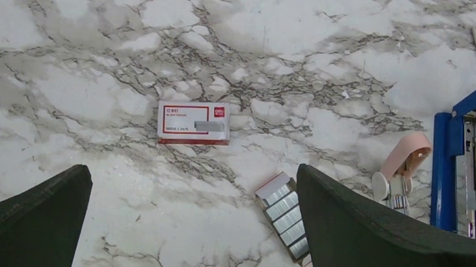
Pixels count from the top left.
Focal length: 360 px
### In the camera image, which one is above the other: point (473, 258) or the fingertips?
the fingertips

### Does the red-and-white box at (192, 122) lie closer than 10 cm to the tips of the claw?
nope

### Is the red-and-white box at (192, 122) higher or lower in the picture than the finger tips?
higher

